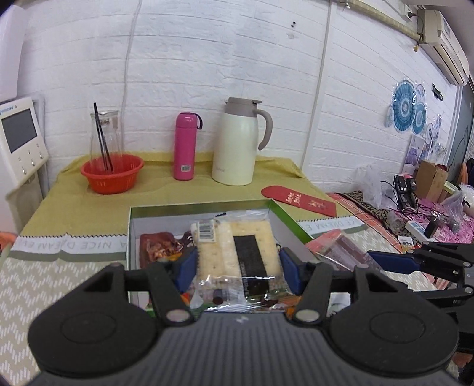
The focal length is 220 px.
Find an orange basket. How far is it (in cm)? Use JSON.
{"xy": [113, 177], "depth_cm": 45.4}
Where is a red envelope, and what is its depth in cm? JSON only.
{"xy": [299, 199], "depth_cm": 63.6}
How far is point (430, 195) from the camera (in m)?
1.098
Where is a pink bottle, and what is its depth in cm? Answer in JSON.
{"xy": [185, 147], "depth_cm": 60.5}
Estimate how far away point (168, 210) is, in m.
0.369
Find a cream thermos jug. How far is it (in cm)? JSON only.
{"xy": [237, 142], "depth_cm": 61.4}
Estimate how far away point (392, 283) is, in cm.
7.3
